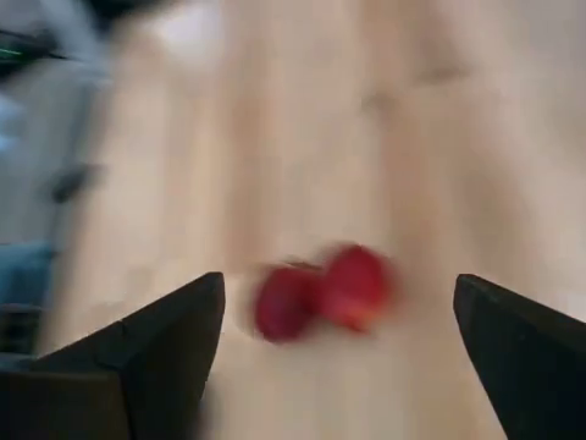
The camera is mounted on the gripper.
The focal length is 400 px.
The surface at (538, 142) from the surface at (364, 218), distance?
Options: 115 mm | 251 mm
115 mm
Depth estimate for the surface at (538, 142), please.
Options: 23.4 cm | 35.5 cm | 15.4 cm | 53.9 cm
23.4 cm
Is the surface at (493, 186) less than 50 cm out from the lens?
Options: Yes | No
Yes
